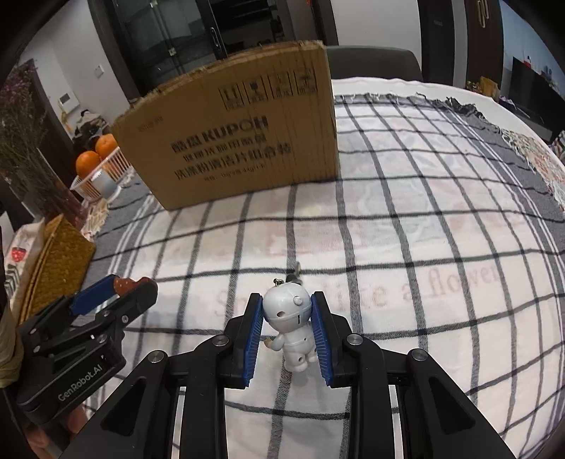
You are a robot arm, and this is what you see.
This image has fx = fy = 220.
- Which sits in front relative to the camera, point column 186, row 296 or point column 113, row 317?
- Point column 113, row 317
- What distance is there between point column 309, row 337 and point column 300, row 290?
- About 27 millimeters
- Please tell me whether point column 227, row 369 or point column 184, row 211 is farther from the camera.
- Point column 184, row 211
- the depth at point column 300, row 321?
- About 105 millimeters
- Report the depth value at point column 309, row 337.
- About 108 millimeters
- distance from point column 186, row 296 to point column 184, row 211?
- About 125 millimeters
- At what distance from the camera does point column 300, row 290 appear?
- About 111 millimeters
